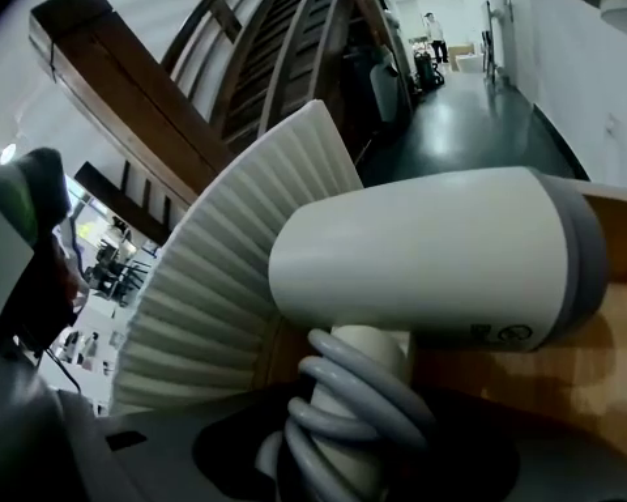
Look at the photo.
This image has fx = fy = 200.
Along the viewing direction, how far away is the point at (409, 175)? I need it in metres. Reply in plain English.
From the lens, the point at (409, 175) is about 1.18 metres away.
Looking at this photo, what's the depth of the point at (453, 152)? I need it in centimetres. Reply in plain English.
The depth of the point at (453, 152) is 111 centimetres.
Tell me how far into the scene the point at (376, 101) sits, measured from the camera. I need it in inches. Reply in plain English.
The distance between the lens and the point at (376, 101) is 49 inches.
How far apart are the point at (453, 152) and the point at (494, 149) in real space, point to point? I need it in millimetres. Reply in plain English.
The point at (453, 152) and the point at (494, 149) are 289 millimetres apart.
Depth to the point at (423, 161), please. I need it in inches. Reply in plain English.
The depth of the point at (423, 161) is 47 inches.
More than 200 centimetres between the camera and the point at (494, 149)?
nope
